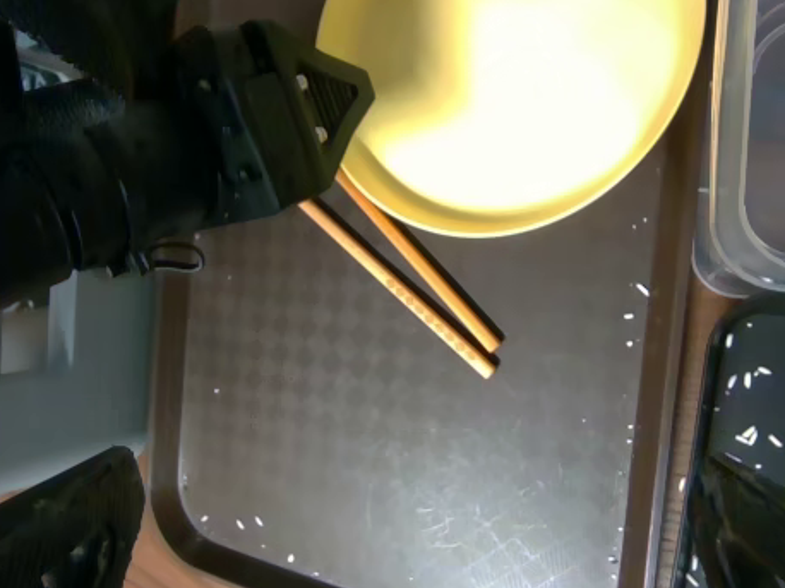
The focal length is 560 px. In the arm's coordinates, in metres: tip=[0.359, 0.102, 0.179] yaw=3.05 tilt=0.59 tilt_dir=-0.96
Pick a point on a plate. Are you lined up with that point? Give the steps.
Plate: pixel (528, 78)
Where the gripper would land: (563, 374)
Gap right in the picture ≈ -0.016 m
Gap up in the picture ≈ 0.143 m
Picture right, in the arm's axes = (cos(yaw), sin(yaw)) = (cos(3.05), sin(3.05)) = (-0.996, 0.091)
Picture up, in the arm's axes = (-sin(yaw), cos(yaw)) = (-0.091, -0.996)
Move = gap right · picture right + gap up · picture up = -0.016 · (-0.996, 0.091) + 0.143 · (-0.091, -0.996) = (0.003, -0.144) m
Target = tip + move = (0.359, 0.102) + (0.003, -0.144) = (0.362, -0.042) m
Distance to move = √(0.003² + (-0.144)²) = 0.144 m
Lined up (within 0.02 m)? 0.144 ≥ 0.02, so no
